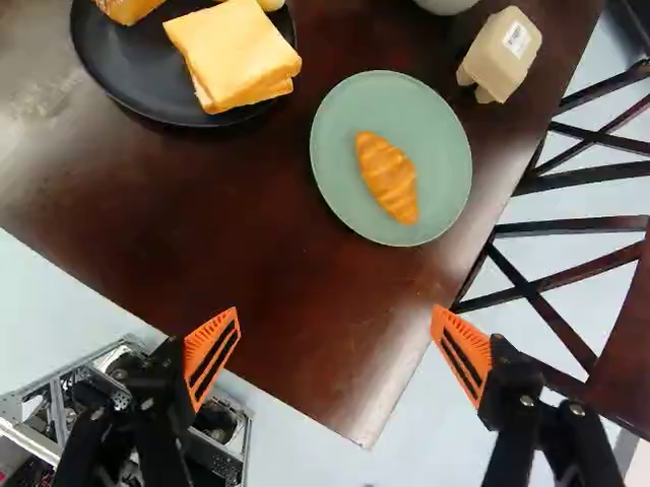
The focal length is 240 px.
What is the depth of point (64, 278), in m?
0.811
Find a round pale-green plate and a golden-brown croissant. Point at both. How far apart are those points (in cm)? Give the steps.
Round pale-green plate: pixel (340, 168), depth ≈ 33.4 cm
Golden-brown croissant: pixel (386, 177), depth ≈ 31.5 cm
Offset in the image plane ≈ 6.1 cm
Depth offset = 33.4 - 31.5 = 1.9 cm
Distance = sqrt(offset in the image plane^2 + depth offset^2) = sqrt(6.1^2 + 1.9^2) = 6.4 cm
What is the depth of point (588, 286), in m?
1.527
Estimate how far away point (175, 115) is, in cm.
28.2
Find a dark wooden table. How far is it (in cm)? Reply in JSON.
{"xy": [275, 253], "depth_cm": 31.1}
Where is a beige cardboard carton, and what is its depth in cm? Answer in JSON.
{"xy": [497, 59], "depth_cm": 34.6}
